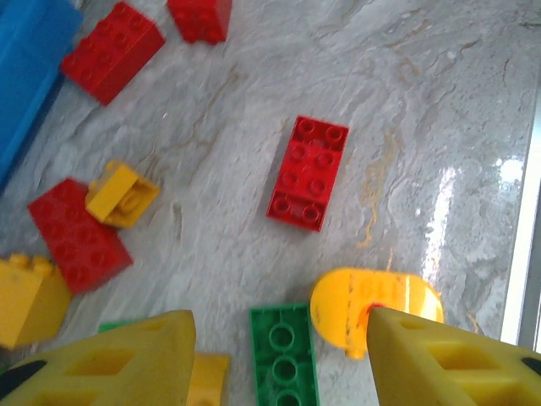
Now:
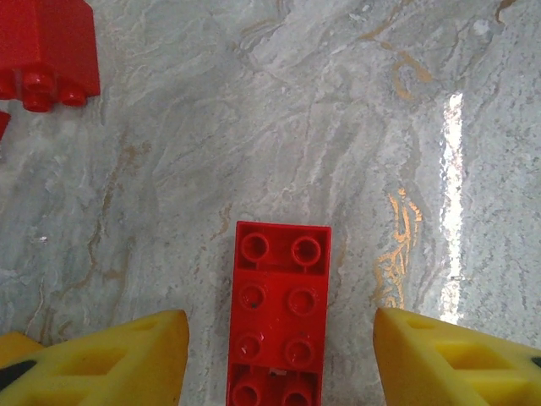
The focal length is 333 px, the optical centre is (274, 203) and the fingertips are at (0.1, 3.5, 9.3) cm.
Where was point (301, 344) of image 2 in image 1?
[320, 182]
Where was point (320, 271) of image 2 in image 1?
[338, 150]
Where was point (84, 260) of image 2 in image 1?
[188, 131]
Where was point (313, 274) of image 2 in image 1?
[334, 150]
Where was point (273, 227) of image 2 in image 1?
[317, 121]
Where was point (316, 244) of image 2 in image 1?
[340, 131]
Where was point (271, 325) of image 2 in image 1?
[305, 169]
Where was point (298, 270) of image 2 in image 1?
[326, 146]
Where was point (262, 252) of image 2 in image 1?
[309, 130]
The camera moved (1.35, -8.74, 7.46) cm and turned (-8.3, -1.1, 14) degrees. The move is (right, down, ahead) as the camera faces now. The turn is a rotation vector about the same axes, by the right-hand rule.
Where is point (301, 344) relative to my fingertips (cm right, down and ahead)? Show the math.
Same point in image 1: (320, 182)
Lens distortion: small
Without the rotation = (320, 182) rotated by (8.3, 1.1, -14) degrees = (315, 121)
Parallax in y = 121 - 344 = -223 px
Pixels from centre = 121 - 203 = -82 px
Depth = (focal length · move down - pixels from centre · move ahead) / parallax = (333 · (-8.74) - (-82) · 7.46) / (-223) = (-2910.42 - (-611.72)) / (-223) = -2298.7 / (-223) = 10.3 cm
Right of the camera = (x - centre x) · depth / focal length = (301 - 274) · 10.3 / 333 = 0.8 cm
Down from the camera = (y - centre y) · depth / focal length = (344 - 203) · 10.3 / 333 = 4.4 cm
Offset = (right, down, depth) - fingertips = (0.8, 4.4, 10.3) - (0.1, 3.5, 9.3) = (0.7, 0.9, 1.0) cm
Between the fingers? maybe
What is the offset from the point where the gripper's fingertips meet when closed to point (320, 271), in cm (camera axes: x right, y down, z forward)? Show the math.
Same point in image 1: (338, 150)
Lens distortion: small
Without the rotation = (338, 150) rotated by (8.3, 1.1, -14) degrees = (326, 84)
Parallax in y = 84 - 271 = -187 px
Pixels from centre = 84 - 203 = -119 px
Depth = (focal length · move down - pixels from centre · move ahead) / parallax = (333 · (-8.74) - (-119) · 7.46) / (-187) = (-2910.42 - (-887.74)) / (-187) = -2022.68 / (-187) = 10.8 cm
Right of the camera = (x - centre x) · depth / focal length = (320 - 274) · 10.8 / 333 = 1.5 cm
Down from the camera = (y - centre y) · depth / focal length = (271 - 203) · 10.8 / 333 = 2.2 cm
Offset = (right, down, depth) - fingertips = (1.5, 2.2, 10.8) - (0.1, 3.5, 9.3) = (1.4, -1.3, 1.5) cm
Between the fingers? no
